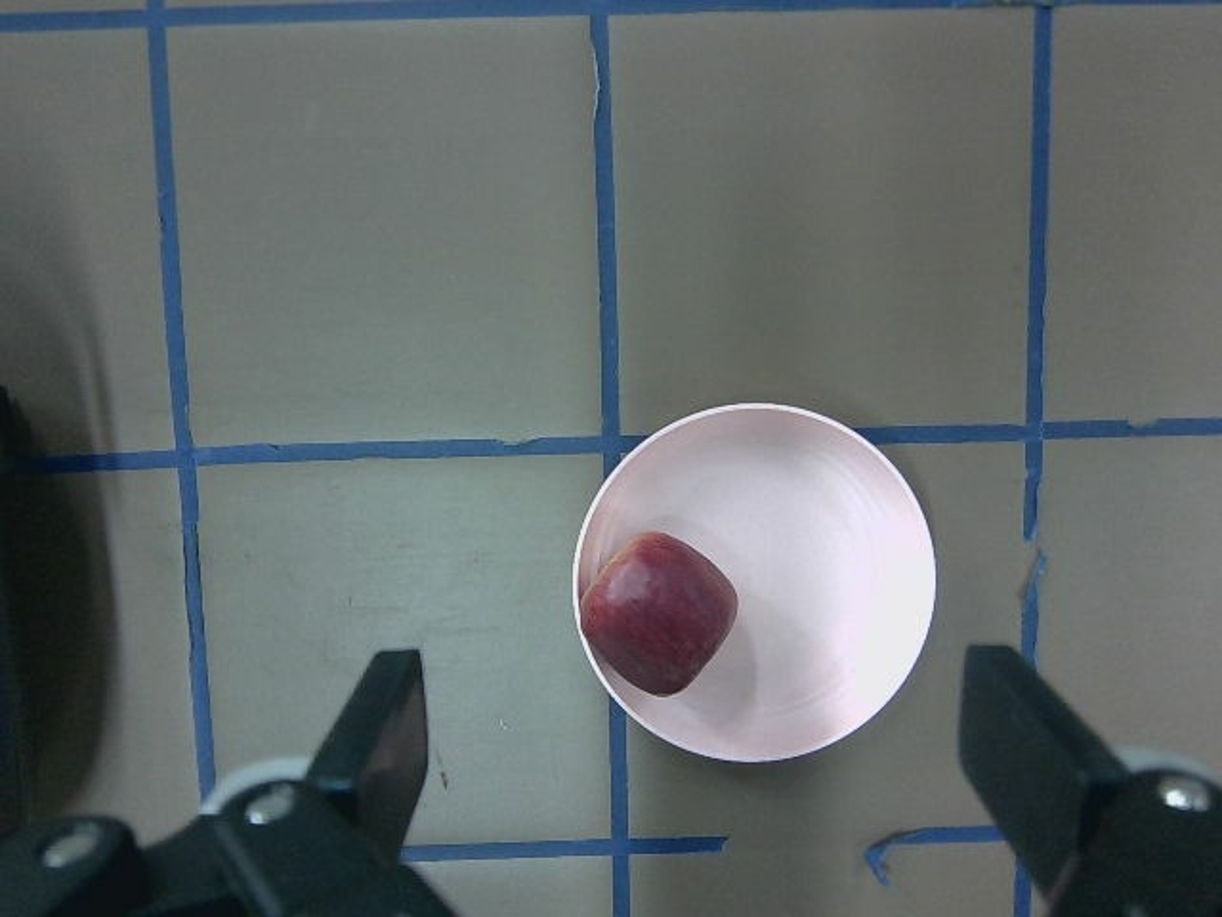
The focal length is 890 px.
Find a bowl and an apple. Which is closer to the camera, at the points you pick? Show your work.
Bowl: pixel (804, 514), depth ≈ 50.3 cm
Apple: pixel (659, 610), depth ≈ 43.3 cm
Depths: 43.3 < 50.3
Answer: apple
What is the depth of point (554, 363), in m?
0.50
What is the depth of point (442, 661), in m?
0.51
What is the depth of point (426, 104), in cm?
48.5
